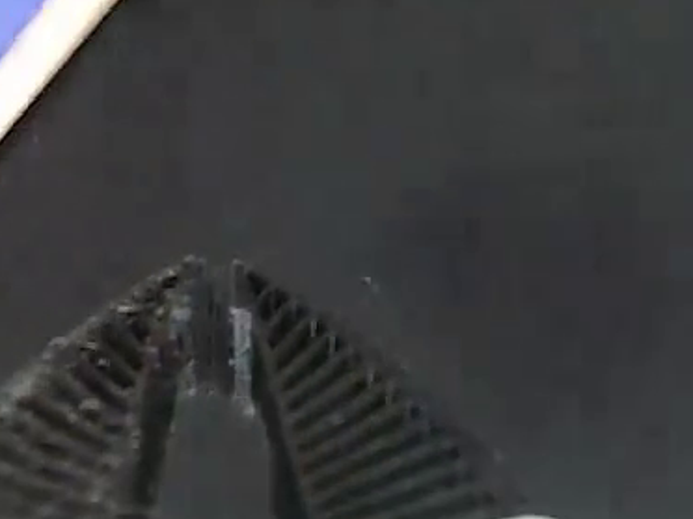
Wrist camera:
For the log: distance between the point at (x=86, y=12) and the point at (x=470, y=220)?
A: 13.0 centimetres
B: 1.4 centimetres
C: 3.0 centimetres
D: 6.2 centimetres
Answer:
A
Need depth of the point at (x=32, y=69) from the camera.
A: 21.0 centimetres
B: 11.2 centimetres
Answer:
A
How much distance lies between the point at (x=166, y=317) and the point at (x=427, y=317), point to point?
A: 16.2 centimetres
B: 34.2 centimetres
C: 7.7 centimetres
D: 3.6 centimetres
Answer:
A
What's the camera depth reading for the point at (x=306, y=92)?
A: 10.8 centimetres
B: 23.7 centimetres
C: 4.9 centimetres
D: 2.2 centimetres
Answer:
B
How far back from the lens is the point at (x=86, y=12)?
A: 41.3 centimetres
B: 21.0 centimetres
Answer:
B
Taking depth into account, what's the distance between the point at (x=306, y=92) and the point at (x=32, y=69)?
A: 7.5 centimetres
B: 11.2 centimetres
Answer:
A
Tell me if the point at (x=489, y=298) is beyond 10 centimetres from the camera.
A: No
B: Yes
Answer:
B
